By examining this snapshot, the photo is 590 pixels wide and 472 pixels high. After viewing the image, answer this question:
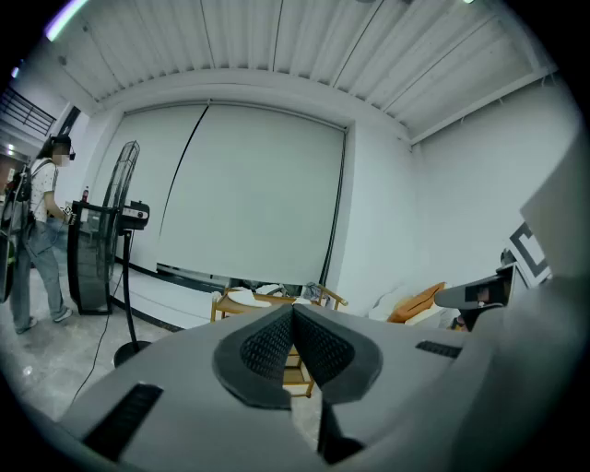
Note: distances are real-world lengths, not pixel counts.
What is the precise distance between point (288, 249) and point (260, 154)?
1000mm

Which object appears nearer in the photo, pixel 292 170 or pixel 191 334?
pixel 191 334

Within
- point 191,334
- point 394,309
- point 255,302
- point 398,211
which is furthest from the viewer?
point 398,211

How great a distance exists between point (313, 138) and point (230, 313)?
1.770 meters

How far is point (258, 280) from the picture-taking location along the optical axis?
4.249ft

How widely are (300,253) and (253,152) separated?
3.737 feet

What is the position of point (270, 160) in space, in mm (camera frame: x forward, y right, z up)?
(1286, -209, 768)

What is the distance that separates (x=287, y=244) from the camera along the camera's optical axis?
1.339 meters

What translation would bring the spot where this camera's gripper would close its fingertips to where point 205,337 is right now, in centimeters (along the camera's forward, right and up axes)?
(-5.4, -5.3, 0.1)

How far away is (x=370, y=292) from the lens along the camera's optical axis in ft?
4.044

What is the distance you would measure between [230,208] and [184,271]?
929mm

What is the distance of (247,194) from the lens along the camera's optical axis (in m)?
1.246

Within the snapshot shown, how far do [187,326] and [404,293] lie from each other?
2.182m

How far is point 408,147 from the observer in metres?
1.403

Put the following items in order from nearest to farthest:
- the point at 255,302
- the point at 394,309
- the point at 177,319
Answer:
the point at 255,302 → the point at 177,319 → the point at 394,309

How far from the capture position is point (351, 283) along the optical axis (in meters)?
1.188

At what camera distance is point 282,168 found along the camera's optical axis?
4.309 feet

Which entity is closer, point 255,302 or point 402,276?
point 255,302

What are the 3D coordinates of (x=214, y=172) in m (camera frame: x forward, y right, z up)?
(1.175, -0.745, 0.623)

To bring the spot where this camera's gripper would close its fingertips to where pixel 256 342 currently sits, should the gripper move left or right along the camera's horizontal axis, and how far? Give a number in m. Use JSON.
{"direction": "left", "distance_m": 0.027}

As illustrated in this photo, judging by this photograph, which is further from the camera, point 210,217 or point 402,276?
point 402,276

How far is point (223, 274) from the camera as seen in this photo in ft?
3.970

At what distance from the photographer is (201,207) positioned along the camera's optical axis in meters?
1.153

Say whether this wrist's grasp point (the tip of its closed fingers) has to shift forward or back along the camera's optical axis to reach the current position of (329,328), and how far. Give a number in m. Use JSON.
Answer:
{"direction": "back", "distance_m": 0.041}

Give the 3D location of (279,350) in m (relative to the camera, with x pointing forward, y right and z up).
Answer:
(0.081, -0.008, -0.080)

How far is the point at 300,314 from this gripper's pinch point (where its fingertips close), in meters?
0.016

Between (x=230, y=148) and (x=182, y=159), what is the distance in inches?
20.13
